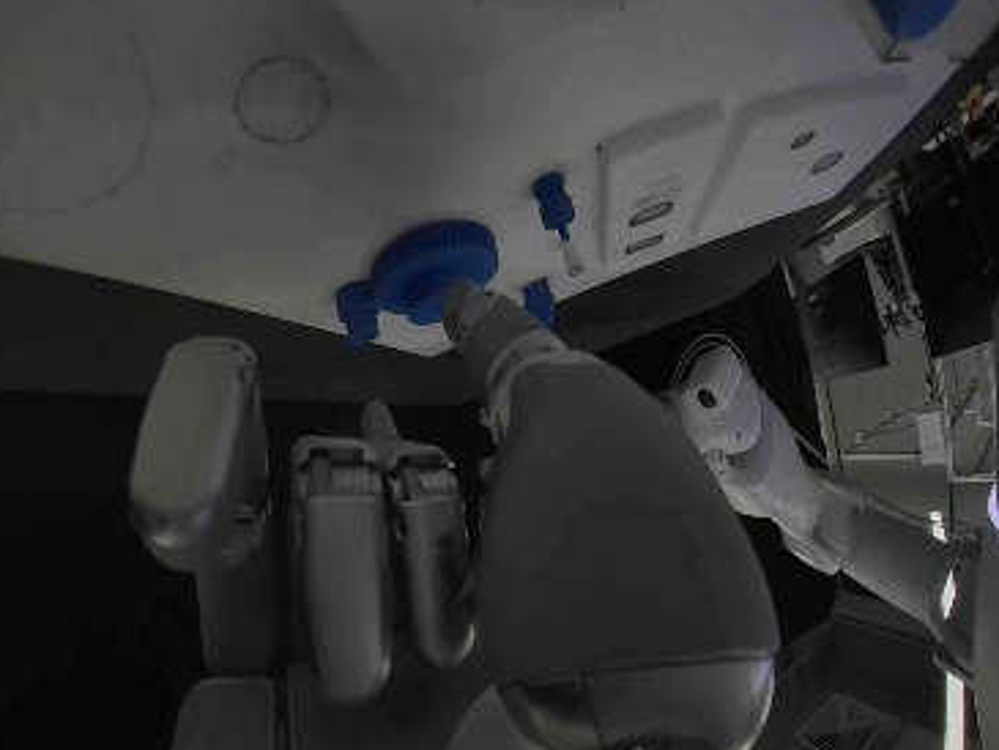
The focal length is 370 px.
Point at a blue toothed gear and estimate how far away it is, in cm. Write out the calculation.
Position in the image: (414, 275)
Edge pixels: (381, 308), (482, 228)
Apparent size = √((482 − 381)² + (308 − 228)²) = 129 px
True size ≈ 5.4 cm
Depth = focal length × true size ÷ apparent size = 370 × 5.4 ÷ 129 = 15.5 cm
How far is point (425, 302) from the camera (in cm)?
16.3
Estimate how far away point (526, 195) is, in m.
0.144
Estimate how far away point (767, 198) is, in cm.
17.7
